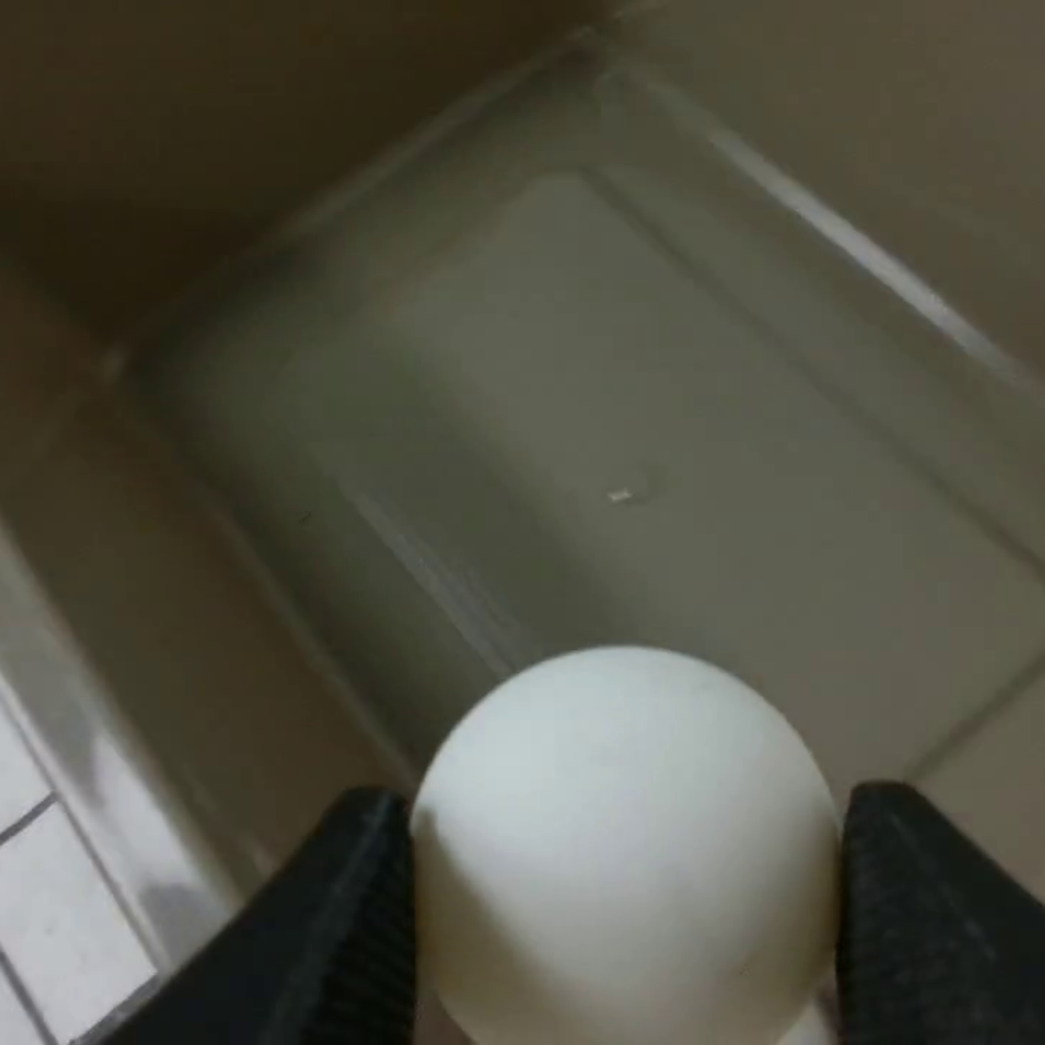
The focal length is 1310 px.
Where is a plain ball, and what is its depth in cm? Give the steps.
Pixel: (621, 810)
Endpoints: (415, 846), (836, 846)
Size in the image = 836 − 415 = 421 px
True size ≈ 3.6 cm
Depth = focal length × true size / size in the image = 1310 × 3.6 / 421 = 11.2 cm
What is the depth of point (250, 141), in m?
0.333
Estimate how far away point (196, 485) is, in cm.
31.3
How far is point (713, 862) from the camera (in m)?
0.106
